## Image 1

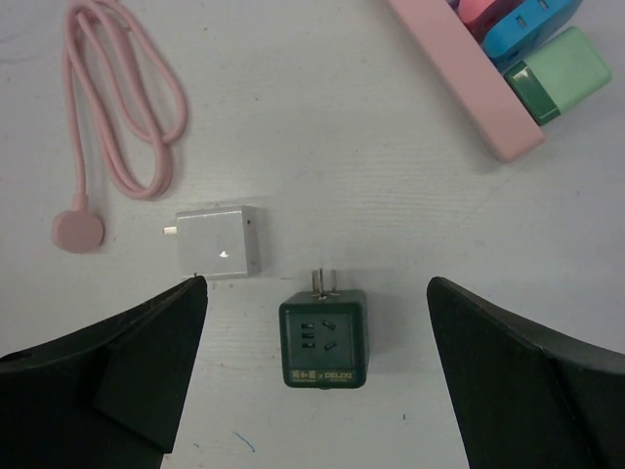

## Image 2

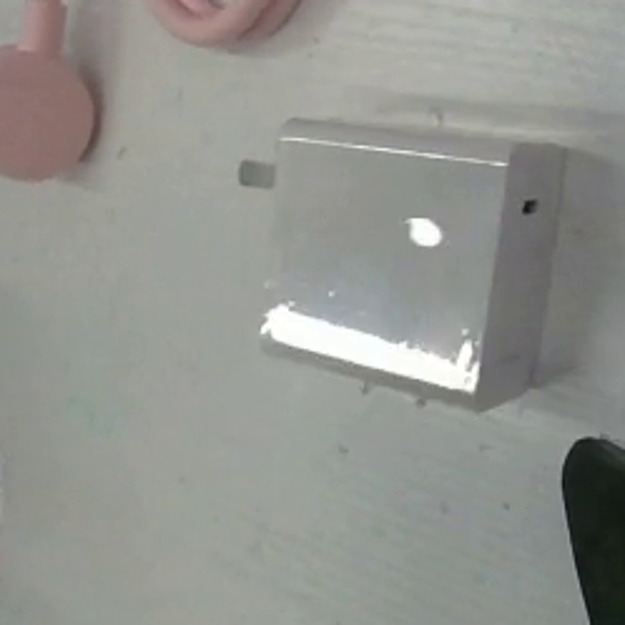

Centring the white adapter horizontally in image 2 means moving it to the left.
